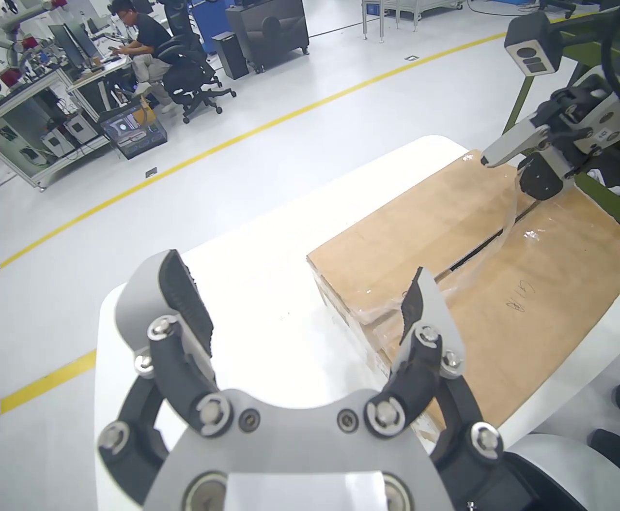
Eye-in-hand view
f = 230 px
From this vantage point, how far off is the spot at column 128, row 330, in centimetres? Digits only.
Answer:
8.4
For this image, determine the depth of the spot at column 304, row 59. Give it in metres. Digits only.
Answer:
2.941
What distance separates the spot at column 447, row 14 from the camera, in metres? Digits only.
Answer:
2.957
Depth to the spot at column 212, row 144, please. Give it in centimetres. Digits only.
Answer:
216.7
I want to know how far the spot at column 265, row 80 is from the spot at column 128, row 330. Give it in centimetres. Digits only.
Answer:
355.0
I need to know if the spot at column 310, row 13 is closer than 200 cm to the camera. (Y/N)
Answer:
N
